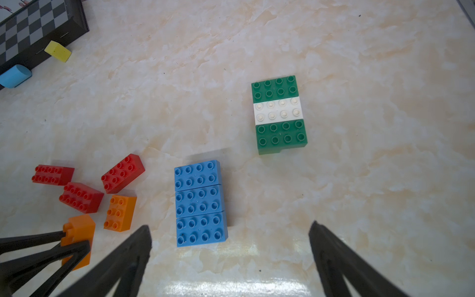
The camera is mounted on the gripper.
1. If a spotlight sweeping sideways lit the red lego brick at <126, 171> first and then the blue block at <203, 229>, which way was it moving, left or right? Format: JSON
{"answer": "right"}
2. Panning a tight window horizontally from the blue block at <203, 229> toward the red lego brick at <126, 171>: is that a pan to the right or left? Format: JSON
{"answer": "left"}
3. Going from the bottom of the image toward the top, which do you get to later: the red lego brick at <126, 171> or the orange brick at <117, 223>? Format: JSON
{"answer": "the red lego brick"}
4. In an unaltered print of this photo, which half, left or right, should you tell a friend to check for the orange brick at <117, 223>? Format: JSON
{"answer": "left"}
